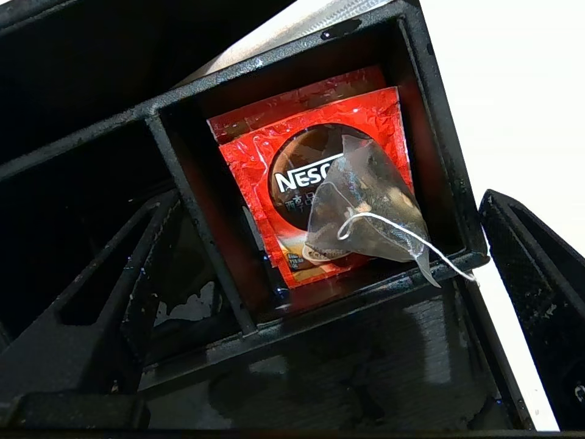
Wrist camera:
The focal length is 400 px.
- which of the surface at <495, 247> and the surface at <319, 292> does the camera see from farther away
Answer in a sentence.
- That's the surface at <319, 292>.
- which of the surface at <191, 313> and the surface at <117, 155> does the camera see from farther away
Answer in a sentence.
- That's the surface at <191, 313>.
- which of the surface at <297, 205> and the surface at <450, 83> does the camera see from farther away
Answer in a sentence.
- That's the surface at <450, 83>.
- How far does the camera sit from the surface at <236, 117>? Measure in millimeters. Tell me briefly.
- 137 millimeters, roughly.
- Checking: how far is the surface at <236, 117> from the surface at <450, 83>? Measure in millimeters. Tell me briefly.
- Around 116 millimeters, point to point.
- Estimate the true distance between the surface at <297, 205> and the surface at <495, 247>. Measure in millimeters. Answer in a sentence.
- I get 71 millimeters.
